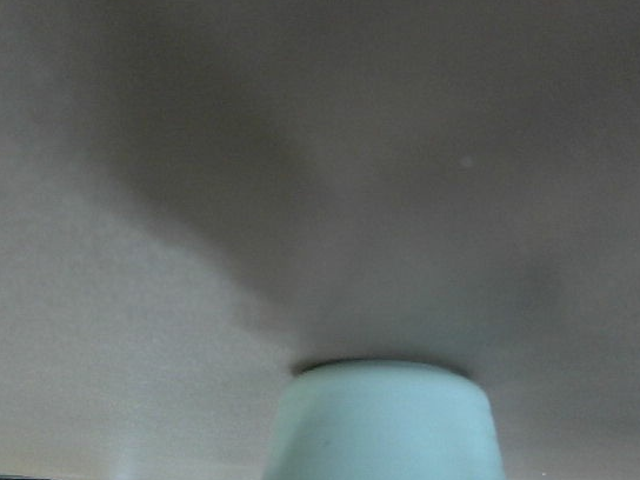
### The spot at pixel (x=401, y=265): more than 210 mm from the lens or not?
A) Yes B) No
B

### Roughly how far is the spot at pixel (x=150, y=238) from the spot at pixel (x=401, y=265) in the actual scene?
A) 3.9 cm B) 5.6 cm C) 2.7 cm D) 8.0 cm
A

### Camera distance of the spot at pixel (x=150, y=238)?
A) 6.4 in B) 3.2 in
B

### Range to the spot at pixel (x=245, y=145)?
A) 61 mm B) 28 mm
A

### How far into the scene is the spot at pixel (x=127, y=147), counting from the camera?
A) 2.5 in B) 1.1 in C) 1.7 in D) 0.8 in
A

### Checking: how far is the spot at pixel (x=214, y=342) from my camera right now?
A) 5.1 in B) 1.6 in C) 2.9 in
A

